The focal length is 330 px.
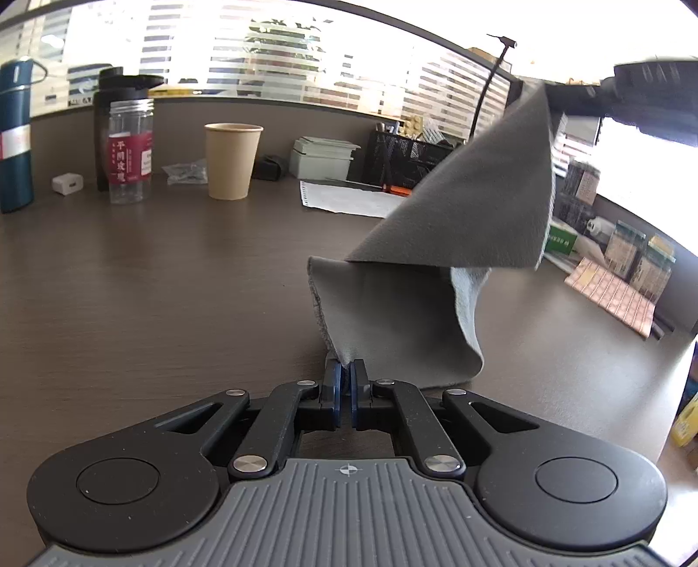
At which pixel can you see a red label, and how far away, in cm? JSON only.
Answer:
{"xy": [129, 150], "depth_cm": 29.8}

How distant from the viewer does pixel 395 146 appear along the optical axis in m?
0.543

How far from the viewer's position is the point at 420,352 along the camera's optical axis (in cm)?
18.6

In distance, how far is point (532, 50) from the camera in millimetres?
2896

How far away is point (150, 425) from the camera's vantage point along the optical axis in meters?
0.068

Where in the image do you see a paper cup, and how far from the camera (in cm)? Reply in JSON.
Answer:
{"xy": [234, 161], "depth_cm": 36.1}

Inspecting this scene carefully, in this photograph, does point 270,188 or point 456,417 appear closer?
point 456,417

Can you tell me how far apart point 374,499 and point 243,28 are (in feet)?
2.027

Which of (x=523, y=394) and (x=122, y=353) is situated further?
(x=523, y=394)

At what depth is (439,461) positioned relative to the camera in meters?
0.060

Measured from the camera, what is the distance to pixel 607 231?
1.596 ft

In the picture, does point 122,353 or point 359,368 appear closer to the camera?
point 359,368

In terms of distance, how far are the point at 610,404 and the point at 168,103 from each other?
679 millimetres

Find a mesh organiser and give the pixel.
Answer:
(410, 158)

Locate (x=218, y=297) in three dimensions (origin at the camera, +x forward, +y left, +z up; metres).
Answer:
(0.216, 0.091, -0.004)

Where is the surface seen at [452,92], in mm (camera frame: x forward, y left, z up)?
(611, -231, 450)

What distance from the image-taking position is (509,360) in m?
0.214

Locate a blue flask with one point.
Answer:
[15,134]

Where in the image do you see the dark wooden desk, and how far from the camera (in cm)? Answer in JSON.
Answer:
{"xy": [152, 283], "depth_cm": 21.3}

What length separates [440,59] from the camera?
0.554 m

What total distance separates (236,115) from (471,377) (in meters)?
0.529

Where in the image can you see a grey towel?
(457,217)

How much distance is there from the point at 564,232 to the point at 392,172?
1.053 feet
